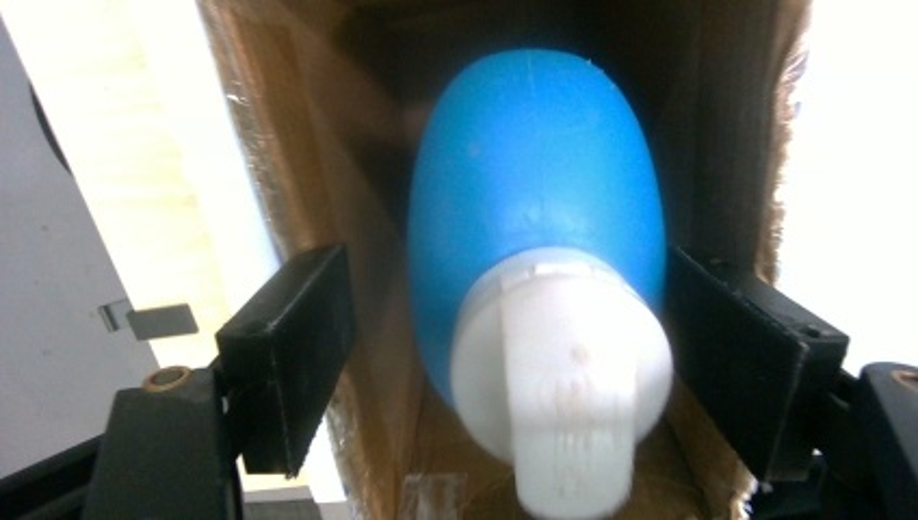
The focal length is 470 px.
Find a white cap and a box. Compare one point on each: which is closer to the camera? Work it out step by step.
White cap: pixel (561, 365), depth ≈ 5.3 cm
Box: pixel (338, 68), depth ≈ 13.6 cm
Depths: 5.3 < 13.6
Closer to the camera: white cap
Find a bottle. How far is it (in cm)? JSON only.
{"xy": [538, 241], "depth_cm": 6.9}
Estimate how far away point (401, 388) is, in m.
0.151
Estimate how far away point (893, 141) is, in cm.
23.7
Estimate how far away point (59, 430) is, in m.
1.167
